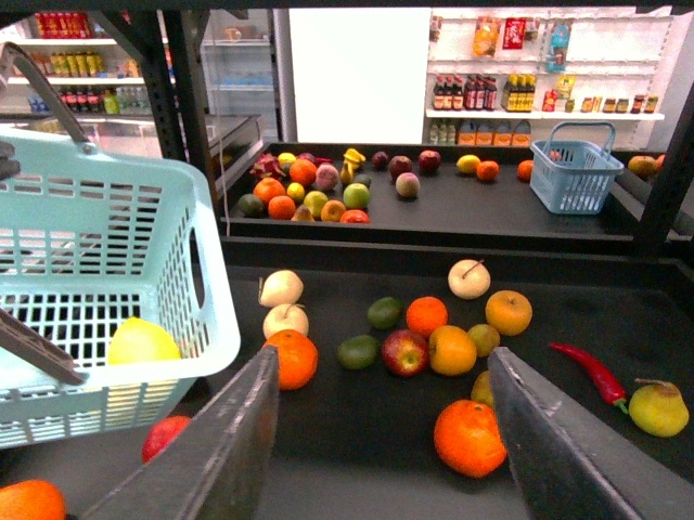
What's the length of the vector from the surface at (x=506, y=410) to the surface at (x=133, y=217)?
1. 16.2 centimetres
2. 51.7 centimetres
3. 35.1 centimetres
4. 23.9 centimetres
2
need distance the surface at (x=244, y=477) to the red apple seen at (x=403, y=351)
1. 64.8 centimetres
2. 46.3 centimetres
1
In this photo, does the red apple seen at (x=403, y=351) lie less than 120 centimetres from the point the shot was taken from?
1. Yes
2. No
1
Please determine whether the surface at (x=408, y=366) is closer to the camera than the surface at (x=244, y=477).
1. No
2. Yes
1
Say which is more distant from the camera: the surface at (x=166, y=207) or the surface at (x=506, y=410).
1. the surface at (x=166, y=207)
2. the surface at (x=506, y=410)
1
Is the surface at (x=133, y=217) nearer the camera than the surface at (x=543, y=406) is?
1. Yes
2. No
2
depth from camera for the surface at (x=523, y=452)
1. 8.1 centimetres
2. 13.6 centimetres
1
